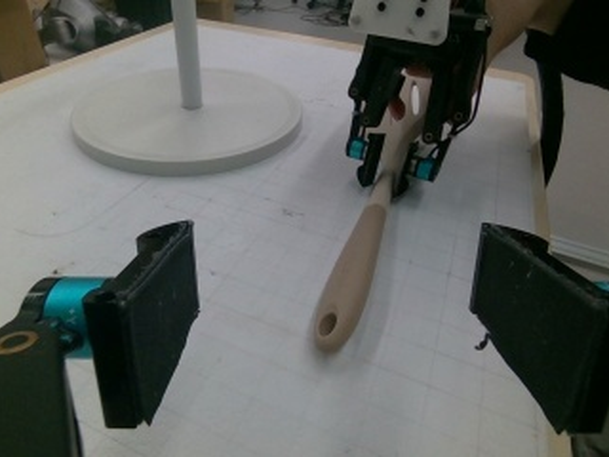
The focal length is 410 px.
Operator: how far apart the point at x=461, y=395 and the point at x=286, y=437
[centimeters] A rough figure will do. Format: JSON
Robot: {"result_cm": 8}
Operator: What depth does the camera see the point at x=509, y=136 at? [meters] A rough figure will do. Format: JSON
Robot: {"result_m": 0.40}
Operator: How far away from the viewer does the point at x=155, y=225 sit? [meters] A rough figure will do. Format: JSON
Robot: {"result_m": 0.27}
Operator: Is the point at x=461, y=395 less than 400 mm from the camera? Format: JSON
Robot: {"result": true}
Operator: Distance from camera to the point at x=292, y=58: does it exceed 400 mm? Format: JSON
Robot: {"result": true}
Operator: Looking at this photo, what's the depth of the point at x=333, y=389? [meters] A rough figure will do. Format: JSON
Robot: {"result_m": 0.19}
